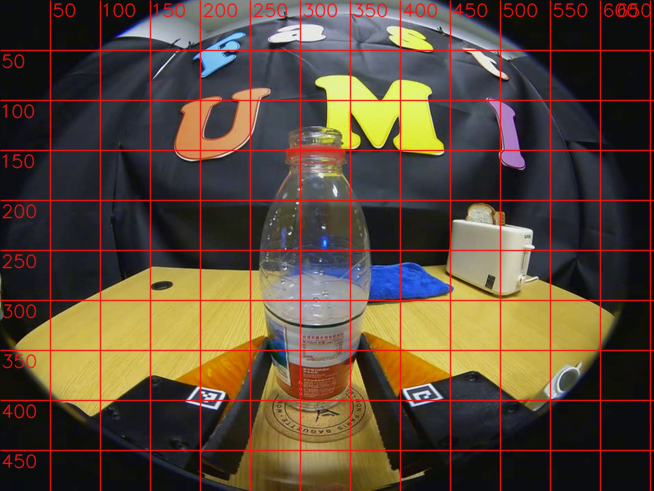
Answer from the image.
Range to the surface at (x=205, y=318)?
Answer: 276 millimeters
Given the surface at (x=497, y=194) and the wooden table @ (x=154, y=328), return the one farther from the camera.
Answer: The surface at (x=497, y=194)
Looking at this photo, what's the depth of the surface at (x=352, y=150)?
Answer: 464 millimeters
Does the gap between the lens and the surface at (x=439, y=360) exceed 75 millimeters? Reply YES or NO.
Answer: YES
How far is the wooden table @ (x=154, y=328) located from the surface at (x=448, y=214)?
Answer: 672 millimeters
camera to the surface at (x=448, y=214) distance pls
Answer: 495 millimeters
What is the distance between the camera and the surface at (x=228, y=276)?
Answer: 474 millimeters
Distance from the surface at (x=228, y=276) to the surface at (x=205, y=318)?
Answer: 210 millimeters
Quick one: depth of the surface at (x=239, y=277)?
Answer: 471 millimeters
